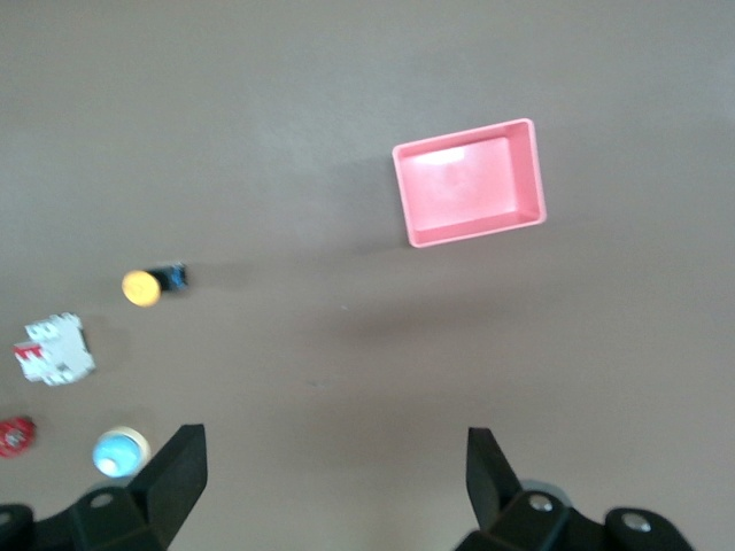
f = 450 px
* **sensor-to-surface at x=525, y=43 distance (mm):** 498
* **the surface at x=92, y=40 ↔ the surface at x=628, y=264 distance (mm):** 694
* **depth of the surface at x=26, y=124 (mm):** 535
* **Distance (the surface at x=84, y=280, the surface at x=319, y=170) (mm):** 339
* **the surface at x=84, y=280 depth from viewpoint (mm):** 571
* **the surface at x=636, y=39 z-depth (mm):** 494
